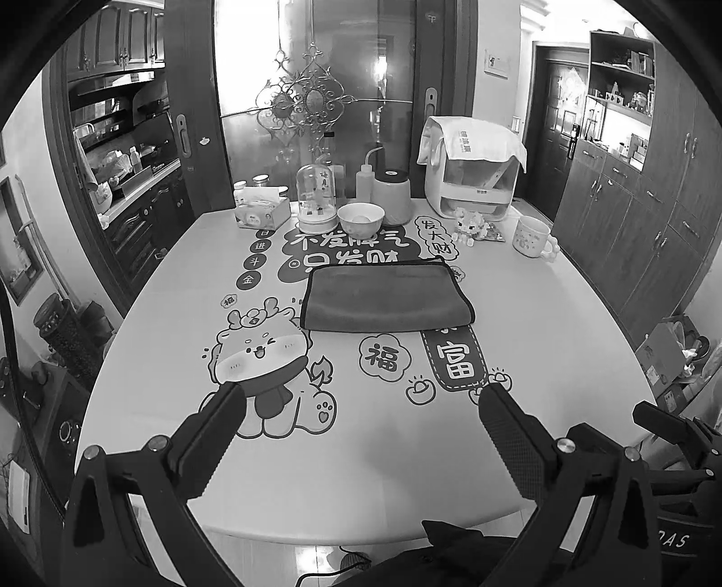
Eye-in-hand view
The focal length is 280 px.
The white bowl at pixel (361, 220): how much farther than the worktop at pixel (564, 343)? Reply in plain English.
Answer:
It's 9.0 inches deeper.
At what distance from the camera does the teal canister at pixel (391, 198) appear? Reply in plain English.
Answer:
Roughly 25.9 inches.
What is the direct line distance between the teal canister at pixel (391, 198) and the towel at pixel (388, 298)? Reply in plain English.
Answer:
About 11.9 inches apart.
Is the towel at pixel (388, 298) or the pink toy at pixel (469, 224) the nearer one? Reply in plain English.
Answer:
That would be the towel.
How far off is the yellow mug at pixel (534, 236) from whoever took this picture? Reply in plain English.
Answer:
It's 23.0 inches away.
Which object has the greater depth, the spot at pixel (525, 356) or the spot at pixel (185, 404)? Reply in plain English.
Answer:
Farther: the spot at pixel (525, 356)
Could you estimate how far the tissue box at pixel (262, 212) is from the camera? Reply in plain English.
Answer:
About 26.3 inches from the camera.
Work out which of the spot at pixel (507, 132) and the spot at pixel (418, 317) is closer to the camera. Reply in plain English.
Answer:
The spot at pixel (418, 317) is the nearer one.
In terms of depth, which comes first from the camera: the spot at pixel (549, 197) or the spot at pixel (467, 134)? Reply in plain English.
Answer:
The spot at pixel (467, 134).
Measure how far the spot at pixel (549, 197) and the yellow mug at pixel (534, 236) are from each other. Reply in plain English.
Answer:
That's roughly 110.4 inches.
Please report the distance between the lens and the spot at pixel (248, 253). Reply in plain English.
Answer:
Estimated at 24.8 inches.
